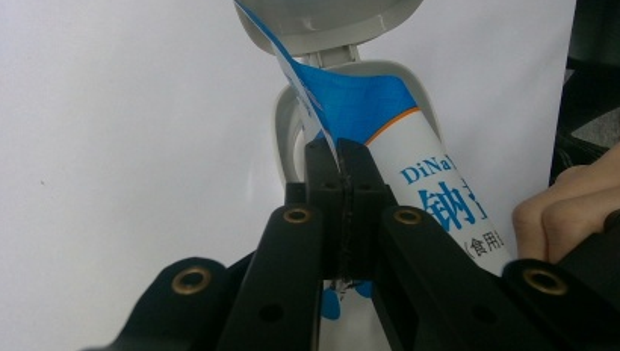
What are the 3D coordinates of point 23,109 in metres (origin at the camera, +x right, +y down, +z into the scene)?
(-0.225, -0.052, 0.256)

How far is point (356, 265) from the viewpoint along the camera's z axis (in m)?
0.090

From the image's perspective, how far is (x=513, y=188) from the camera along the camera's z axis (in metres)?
0.245

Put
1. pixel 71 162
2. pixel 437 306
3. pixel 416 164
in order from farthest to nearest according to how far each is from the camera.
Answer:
pixel 71 162 → pixel 416 164 → pixel 437 306

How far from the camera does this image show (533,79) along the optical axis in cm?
26.0

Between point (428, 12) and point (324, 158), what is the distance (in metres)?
0.228

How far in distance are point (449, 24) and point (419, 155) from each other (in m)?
0.203

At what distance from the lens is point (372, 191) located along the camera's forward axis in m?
0.086

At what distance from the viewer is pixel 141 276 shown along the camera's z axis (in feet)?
0.774

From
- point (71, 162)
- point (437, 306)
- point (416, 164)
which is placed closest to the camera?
point (437, 306)

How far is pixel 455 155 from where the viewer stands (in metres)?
0.249

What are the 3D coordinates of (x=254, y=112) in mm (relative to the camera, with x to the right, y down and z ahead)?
(-43, -49, 255)

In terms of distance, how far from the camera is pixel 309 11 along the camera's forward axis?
131 millimetres

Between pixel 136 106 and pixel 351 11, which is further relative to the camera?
pixel 136 106

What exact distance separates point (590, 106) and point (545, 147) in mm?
263

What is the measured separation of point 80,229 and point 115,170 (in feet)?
0.162

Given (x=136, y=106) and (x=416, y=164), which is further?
(x=136, y=106)

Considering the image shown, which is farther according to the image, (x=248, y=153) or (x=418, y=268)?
(x=248, y=153)

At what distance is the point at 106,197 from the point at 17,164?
0.248 ft

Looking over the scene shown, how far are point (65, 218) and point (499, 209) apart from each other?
323 millimetres

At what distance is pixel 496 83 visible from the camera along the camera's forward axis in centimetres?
25.9

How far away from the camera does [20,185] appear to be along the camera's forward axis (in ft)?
0.810

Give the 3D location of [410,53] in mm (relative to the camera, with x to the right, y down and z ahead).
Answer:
(81, -98, 264)
